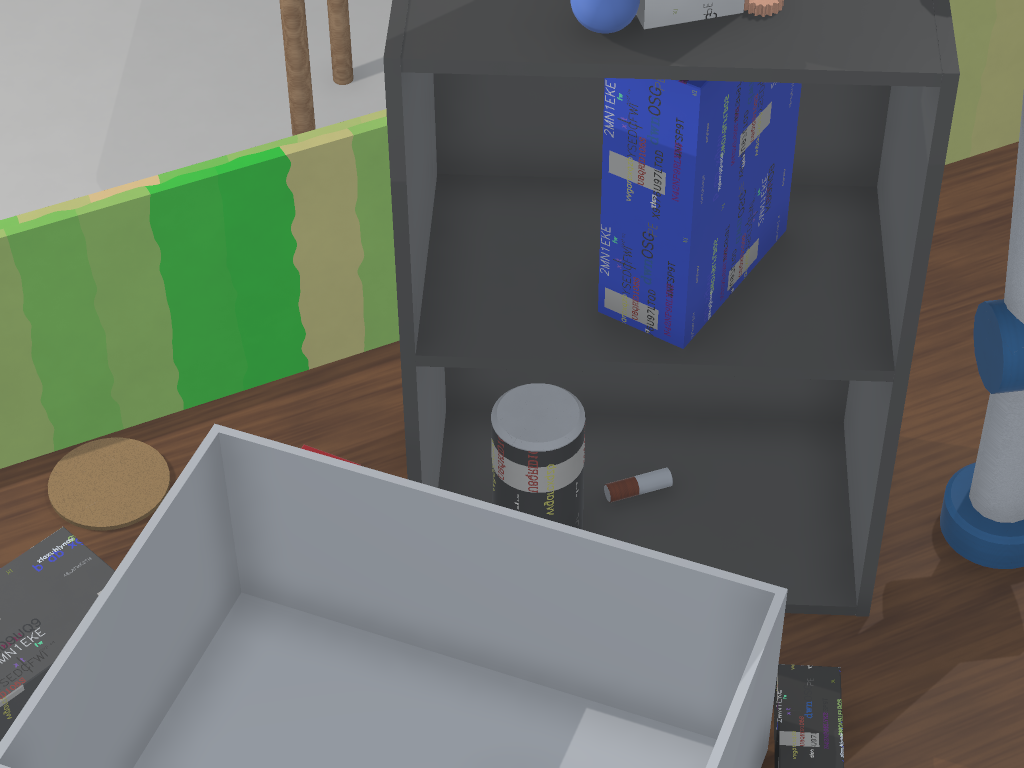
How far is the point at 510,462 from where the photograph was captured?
156.8 centimetres

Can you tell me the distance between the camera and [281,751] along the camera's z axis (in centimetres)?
152.5

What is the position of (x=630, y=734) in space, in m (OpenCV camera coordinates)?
(0.081, 0.239, 1.533)

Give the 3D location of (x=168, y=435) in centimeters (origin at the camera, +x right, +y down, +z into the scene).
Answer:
(-26.6, 4.0, 174.0)

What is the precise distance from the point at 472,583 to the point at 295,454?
14.8cm

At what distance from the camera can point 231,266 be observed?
1817mm

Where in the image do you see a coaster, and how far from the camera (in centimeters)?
(108, 483), 169.9 centimeters

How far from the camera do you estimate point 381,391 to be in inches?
69.78

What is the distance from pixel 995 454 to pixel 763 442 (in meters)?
0.200

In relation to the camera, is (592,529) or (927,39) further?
(592,529)

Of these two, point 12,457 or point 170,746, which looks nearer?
point 170,746

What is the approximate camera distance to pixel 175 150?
2970mm

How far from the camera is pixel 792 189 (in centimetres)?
156.3

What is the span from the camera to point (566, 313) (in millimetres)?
1476

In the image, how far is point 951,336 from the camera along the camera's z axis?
1813 millimetres

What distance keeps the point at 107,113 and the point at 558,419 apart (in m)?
1.617

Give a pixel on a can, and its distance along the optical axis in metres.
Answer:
(539, 453), 1.552 metres

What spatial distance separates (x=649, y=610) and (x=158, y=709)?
0.345 m

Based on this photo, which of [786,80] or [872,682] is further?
[872,682]
